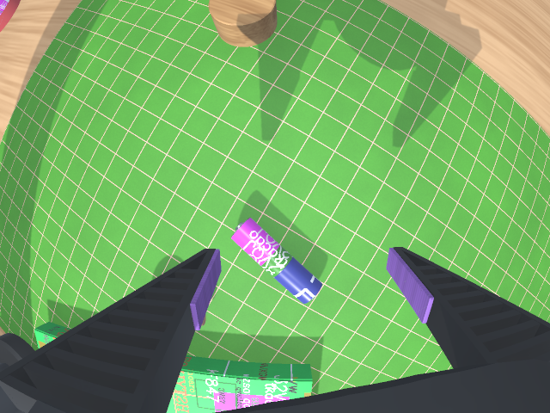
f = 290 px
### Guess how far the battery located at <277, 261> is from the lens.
Roughly 0.134 m.

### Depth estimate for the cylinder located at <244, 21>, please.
Roughly 0.125 m.

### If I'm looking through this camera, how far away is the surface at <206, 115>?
Roughly 0.149 m.

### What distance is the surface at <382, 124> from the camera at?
Roughly 0.146 m.

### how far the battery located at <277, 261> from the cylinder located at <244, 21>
Roughly 0.123 m.

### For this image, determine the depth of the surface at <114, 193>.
Roughly 0.151 m.

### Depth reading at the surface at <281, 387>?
Roughly 0.131 m.

